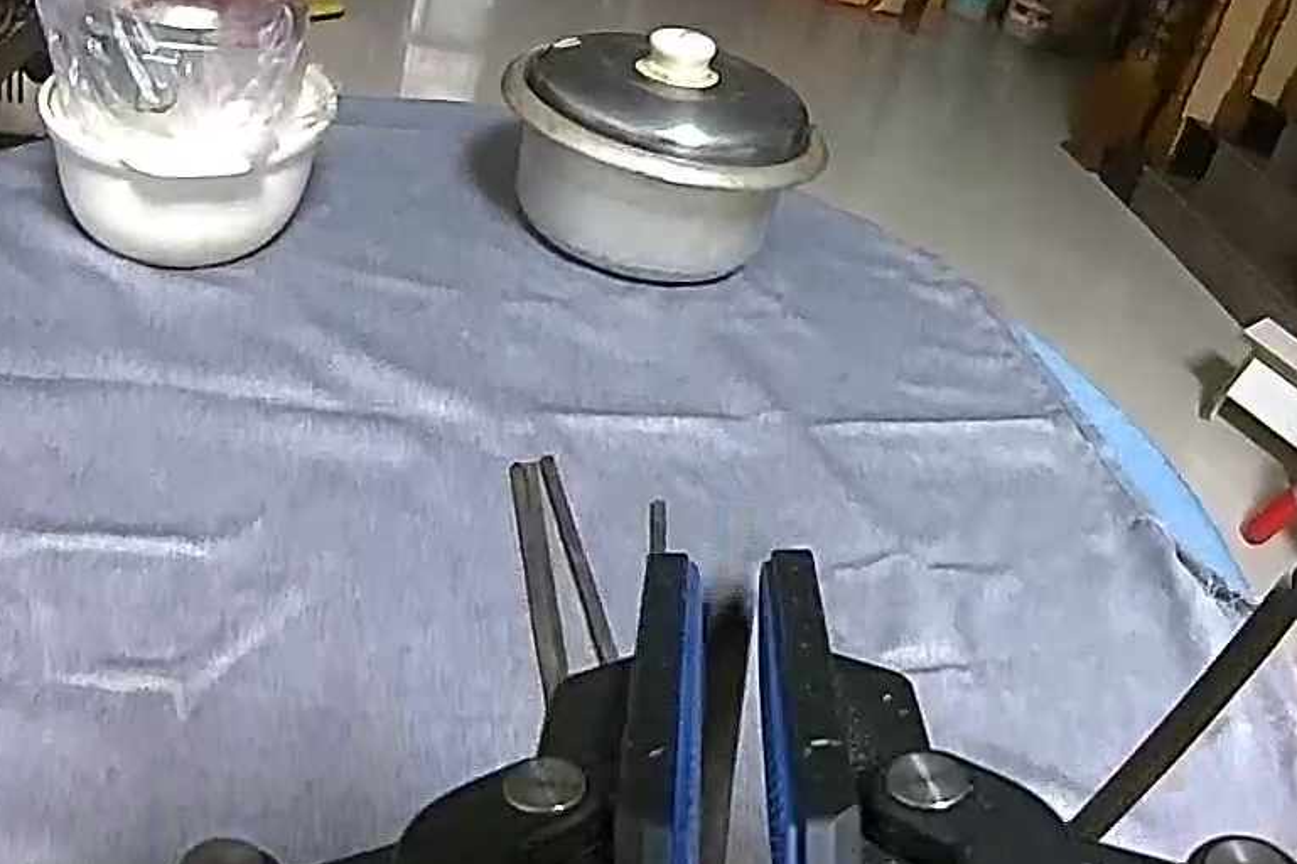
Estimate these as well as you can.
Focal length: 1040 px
The steel pot seen at column 665, row 152 — how wide is it in reality?
Answer:
20.1 centimeters.
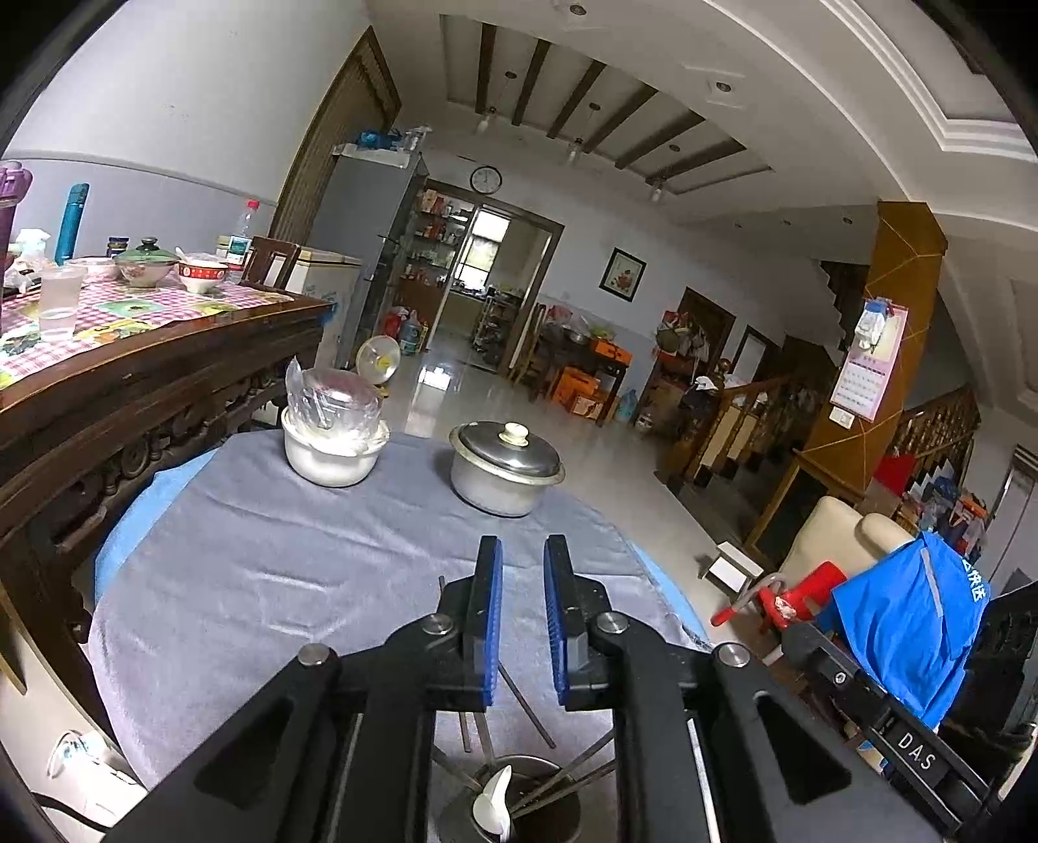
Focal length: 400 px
The metal pot seen at column 503, row 466 — how wide is it in reality?
Answer:
20.2 centimeters.
